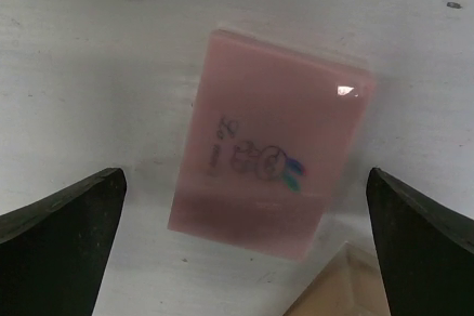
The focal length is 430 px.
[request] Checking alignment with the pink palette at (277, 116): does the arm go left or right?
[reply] Right.
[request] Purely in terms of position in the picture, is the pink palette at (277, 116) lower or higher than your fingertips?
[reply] Higher.
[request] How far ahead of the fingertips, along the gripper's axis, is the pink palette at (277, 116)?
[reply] 0.7 cm.
